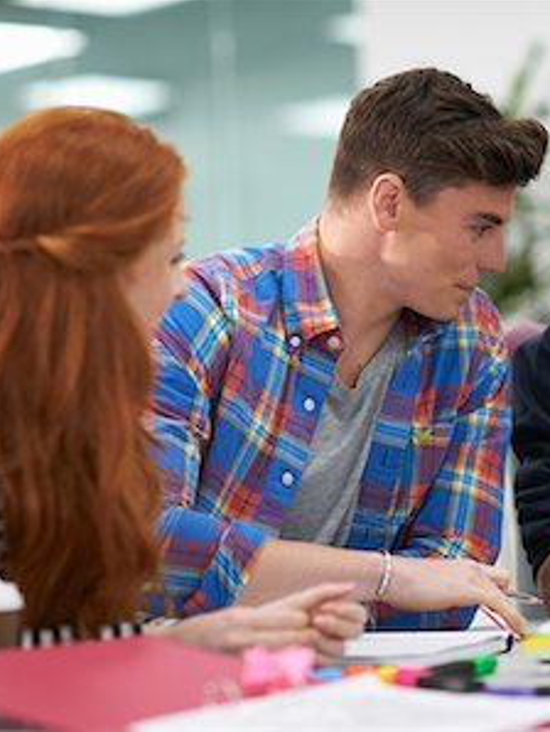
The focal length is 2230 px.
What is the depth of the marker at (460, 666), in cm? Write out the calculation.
Edge pixels: (432, 670), (498, 658)
Actual span across the line of sight ≈ 4.5 cm
Apparent span = √((498 − 432)² + (670 − 658)²) = 67 px
Distance from the camera = focal length × actual span ÷ apparent span = 2230 × 4.5 ÷ 67 = 149.8 cm
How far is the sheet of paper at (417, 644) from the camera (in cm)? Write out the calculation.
Edge pixels: (345, 650), (511, 645)
Actual span across the line of sight ≈ 12.6 cm
Apparent span = √((511 − 345)² + (650 − 645)²) = 166 px
Distance from the camera = focal length × actual span ÷ apparent span = 2230 × 12.6 ÷ 166 = 169.3 cm
